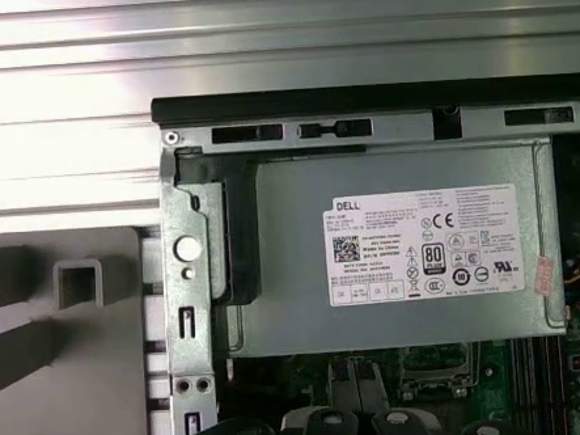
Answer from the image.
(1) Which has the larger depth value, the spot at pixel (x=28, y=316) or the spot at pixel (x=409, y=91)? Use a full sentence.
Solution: Between the spot at pixel (x=28, y=316) and the spot at pixel (x=409, y=91), the one lying at greater depth is the spot at pixel (x=28, y=316).
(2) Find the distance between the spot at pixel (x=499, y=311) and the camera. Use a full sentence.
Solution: The distance from the camera to the spot at pixel (x=499, y=311) is 20.2 centimetres.
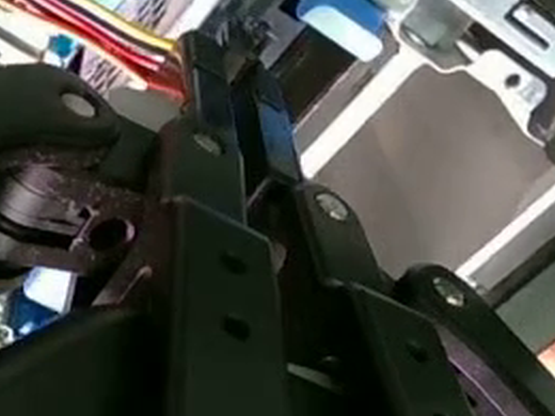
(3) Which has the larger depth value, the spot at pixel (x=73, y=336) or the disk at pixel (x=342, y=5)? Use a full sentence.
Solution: Between the spot at pixel (x=73, y=336) and the disk at pixel (x=342, y=5), the one lying at greater depth is the disk at pixel (x=342, y=5).
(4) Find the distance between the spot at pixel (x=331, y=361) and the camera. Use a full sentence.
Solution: The distance from the camera to the spot at pixel (x=331, y=361) is 10.4 centimetres.
